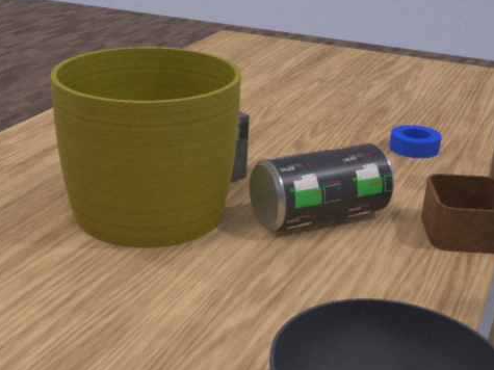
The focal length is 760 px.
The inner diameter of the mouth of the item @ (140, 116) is 15.8 cm.
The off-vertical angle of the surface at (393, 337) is 26°.
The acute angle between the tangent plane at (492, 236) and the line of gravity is 0°.
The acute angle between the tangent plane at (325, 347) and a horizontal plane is 59°.
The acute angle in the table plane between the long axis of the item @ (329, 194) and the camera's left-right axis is 26°.
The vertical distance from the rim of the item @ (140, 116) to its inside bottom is 13.2 cm.
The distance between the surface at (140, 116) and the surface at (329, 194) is 19.0 cm.
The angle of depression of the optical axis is 25°.
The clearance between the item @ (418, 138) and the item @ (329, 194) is 12.8 cm.
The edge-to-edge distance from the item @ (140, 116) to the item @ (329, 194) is 1.7 cm.
